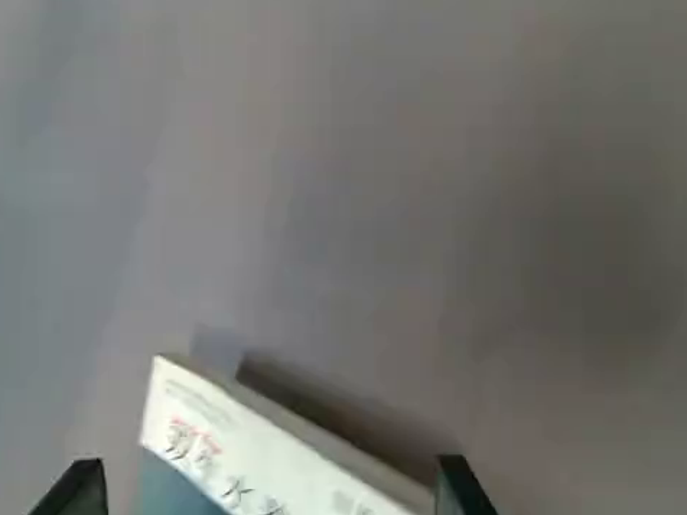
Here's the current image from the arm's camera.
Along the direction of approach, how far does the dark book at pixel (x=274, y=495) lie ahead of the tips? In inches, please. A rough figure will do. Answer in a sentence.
The gripper's remaining advance to be level with the dark book at pixel (x=274, y=495) is 3 inches.
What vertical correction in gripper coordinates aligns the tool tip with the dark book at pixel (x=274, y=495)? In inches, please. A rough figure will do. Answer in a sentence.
The up/down offset of the dark book at pixel (x=274, y=495) from the tool axis, in the gripper frame, is 2 inches down.
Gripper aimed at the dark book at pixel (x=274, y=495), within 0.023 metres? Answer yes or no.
No.
